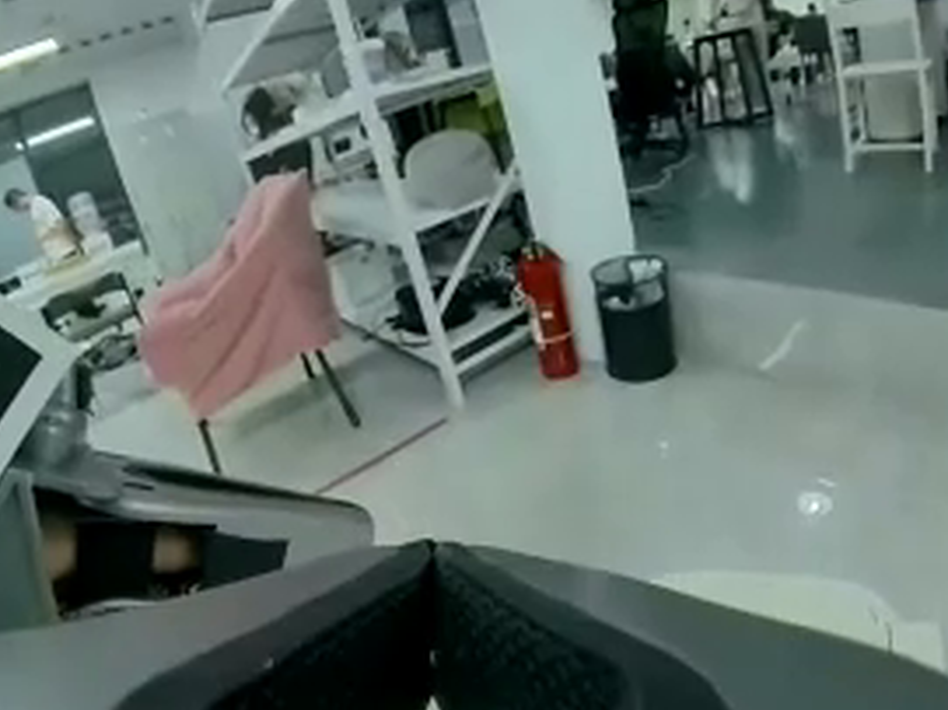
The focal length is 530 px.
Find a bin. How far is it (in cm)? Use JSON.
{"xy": [631, 288], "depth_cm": 153.1}
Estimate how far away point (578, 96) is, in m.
1.483
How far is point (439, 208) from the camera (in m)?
1.635
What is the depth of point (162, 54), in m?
4.729
